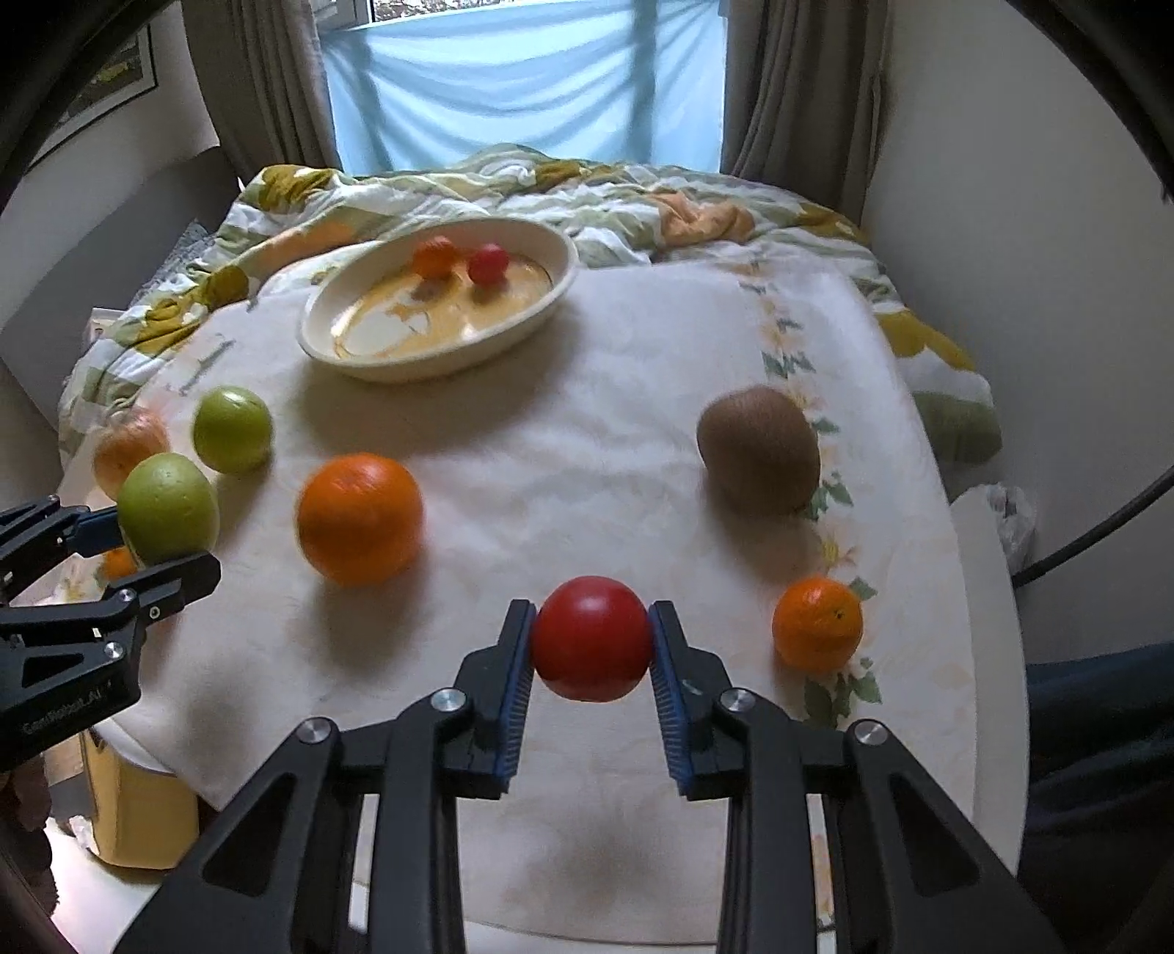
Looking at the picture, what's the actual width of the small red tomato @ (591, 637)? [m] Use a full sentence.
From the image, the width of the small red tomato @ (591, 637) is estimated at 0.028 m.
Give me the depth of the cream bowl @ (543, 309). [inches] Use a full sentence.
Looking through the camera, the cream bowl @ (543, 309) is about 9.2 in away.
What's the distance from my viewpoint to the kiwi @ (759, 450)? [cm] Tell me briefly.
Measured from the camera, the kiwi @ (759, 450) is 17.9 cm away.
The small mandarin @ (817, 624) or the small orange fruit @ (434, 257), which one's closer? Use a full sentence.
Checking the small orange fruit @ (434, 257) against the small mandarin @ (817, 624), the one with less depth is the small mandarin.
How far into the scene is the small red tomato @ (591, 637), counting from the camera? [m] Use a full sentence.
The range from the camera to the small red tomato @ (591, 637) is 0.096 m.
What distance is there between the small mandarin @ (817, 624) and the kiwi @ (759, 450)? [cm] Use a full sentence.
The segment joining the small mandarin @ (817, 624) and the kiwi @ (759, 450) has a length of 7.6 cm.
